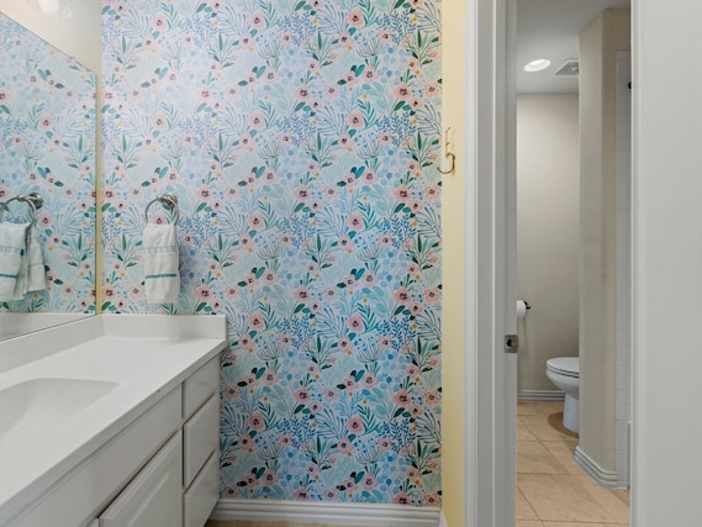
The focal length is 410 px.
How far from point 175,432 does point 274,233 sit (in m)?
0.87

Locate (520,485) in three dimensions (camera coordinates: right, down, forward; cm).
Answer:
(89, 116, 219)

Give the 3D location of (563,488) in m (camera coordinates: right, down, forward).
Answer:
(1.10, 1.16, 2.17)

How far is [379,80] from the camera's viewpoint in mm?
1802

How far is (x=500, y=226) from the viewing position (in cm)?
123

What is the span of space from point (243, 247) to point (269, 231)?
0.14 m

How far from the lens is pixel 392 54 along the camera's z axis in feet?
5.91

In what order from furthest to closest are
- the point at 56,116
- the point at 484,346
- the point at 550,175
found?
the point at 550,175, the point at 56,116, the point at 484,346

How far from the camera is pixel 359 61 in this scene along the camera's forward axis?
71.0 inches

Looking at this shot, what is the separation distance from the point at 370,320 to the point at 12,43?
64.7 inches

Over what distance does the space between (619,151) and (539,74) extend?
3.87 ft

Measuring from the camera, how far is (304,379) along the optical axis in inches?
72.4

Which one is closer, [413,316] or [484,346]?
[484,346]

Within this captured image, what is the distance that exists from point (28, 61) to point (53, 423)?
1.25 meters

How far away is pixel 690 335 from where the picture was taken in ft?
1.22

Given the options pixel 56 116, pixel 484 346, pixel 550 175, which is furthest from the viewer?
pixel 550 175

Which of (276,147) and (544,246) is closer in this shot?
(276,147)

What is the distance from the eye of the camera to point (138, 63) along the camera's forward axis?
6.03ft

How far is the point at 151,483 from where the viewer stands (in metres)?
1.17

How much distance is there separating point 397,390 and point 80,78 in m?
1.90

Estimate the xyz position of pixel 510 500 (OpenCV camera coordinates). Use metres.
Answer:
(0.47, 0.70, 1.23)

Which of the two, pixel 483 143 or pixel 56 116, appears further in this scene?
pixel 56 116

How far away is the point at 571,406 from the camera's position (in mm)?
2800
